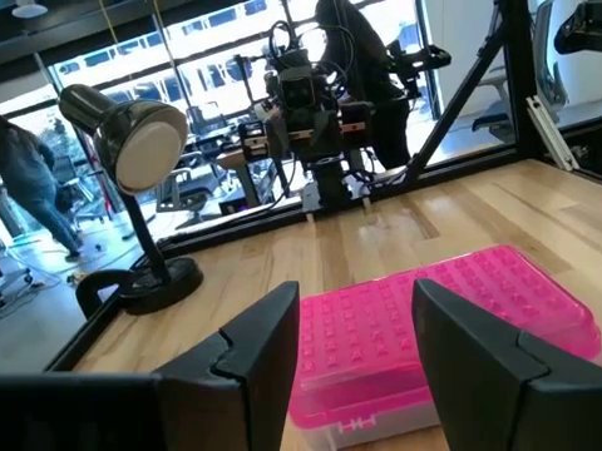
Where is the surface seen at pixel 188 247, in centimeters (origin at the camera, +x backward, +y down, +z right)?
(-79.9, 4.3, -21.7)

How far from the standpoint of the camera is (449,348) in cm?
8.0

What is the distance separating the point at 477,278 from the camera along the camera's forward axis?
0.313 m

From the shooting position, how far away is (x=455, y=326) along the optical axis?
76mm

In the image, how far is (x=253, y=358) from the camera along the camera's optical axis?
65 mm

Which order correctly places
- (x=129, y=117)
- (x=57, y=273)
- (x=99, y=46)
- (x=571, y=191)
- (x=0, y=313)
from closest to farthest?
1. (x=129, y=117)
2. (x=571, y=191)
3. (x=0, y=313)
4. (x=57, y=273)
5. (x=99, y=46)

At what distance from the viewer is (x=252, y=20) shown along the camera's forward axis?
4375 millimetres

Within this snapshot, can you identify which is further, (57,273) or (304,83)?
(57,273)

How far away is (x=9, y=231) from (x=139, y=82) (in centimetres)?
220.3

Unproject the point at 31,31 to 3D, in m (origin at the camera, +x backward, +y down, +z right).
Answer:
(-4.731, -2.191, -3.036)

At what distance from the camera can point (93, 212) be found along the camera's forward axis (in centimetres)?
465.5

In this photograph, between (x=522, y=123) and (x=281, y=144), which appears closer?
(x=281, y=144)

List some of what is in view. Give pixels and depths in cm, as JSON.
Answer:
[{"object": "box", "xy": [375, 328], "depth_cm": 29.6}]

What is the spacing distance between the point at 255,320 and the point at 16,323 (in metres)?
3.972

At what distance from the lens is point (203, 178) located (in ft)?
12.423

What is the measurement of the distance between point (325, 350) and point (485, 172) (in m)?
0.566

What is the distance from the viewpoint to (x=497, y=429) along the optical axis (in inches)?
2.48

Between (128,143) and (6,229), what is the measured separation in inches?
202.08
